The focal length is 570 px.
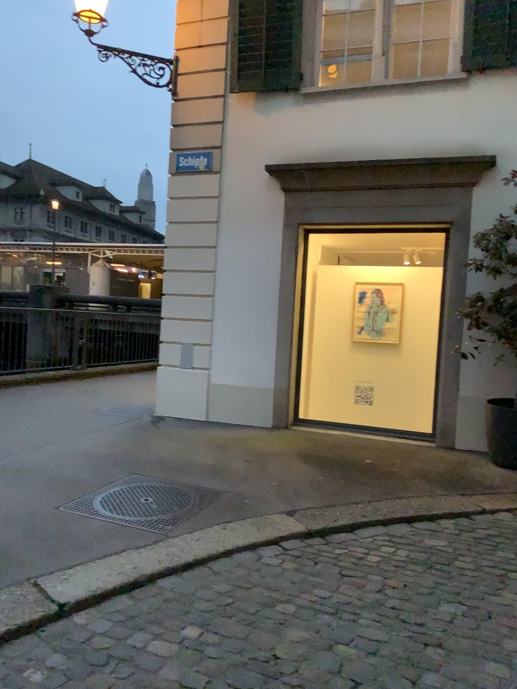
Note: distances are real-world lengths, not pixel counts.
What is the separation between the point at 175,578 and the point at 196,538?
0.44 metres

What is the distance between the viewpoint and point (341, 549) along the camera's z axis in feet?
10.5

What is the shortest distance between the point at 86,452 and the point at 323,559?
2.44 meters

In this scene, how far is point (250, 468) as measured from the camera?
459 cm

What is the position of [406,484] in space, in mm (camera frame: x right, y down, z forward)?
(1135, 1123, 4344)

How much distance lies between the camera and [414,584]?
282 centimetres

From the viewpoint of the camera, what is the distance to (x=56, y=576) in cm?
276

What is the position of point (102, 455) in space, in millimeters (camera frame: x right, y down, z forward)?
(-1273, 968, 4684)

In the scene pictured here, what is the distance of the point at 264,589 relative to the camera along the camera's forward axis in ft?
8.96

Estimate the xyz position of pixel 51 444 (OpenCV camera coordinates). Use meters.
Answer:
(-1.76, 0.91, 4.86)

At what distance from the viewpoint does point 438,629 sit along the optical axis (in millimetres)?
2414

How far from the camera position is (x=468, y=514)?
385 centimetres

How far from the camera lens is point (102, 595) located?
104 inches

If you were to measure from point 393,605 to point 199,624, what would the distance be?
88cm

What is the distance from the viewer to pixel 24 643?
2.31 metres
